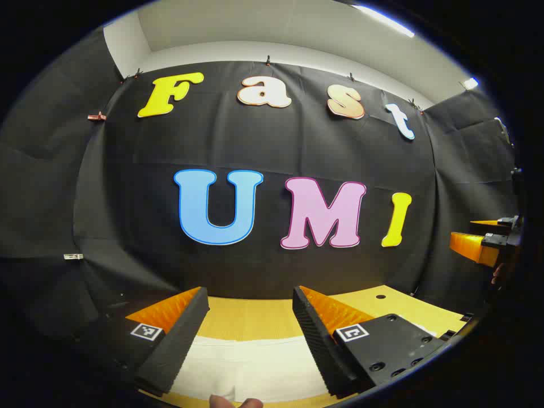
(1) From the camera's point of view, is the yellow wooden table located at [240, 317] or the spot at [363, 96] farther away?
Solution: The farther one is the spot at [363, 96].
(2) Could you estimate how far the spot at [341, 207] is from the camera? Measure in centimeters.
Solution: Roughly 70.1 cm.
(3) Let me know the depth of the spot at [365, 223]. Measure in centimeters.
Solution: Estimated at 73.2 cm.
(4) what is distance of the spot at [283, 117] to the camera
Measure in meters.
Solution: About 0.669 m.
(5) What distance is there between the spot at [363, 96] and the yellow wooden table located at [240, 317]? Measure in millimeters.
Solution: About 1355 mm.
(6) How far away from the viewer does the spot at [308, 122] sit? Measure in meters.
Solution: Roughly 0.684 m.
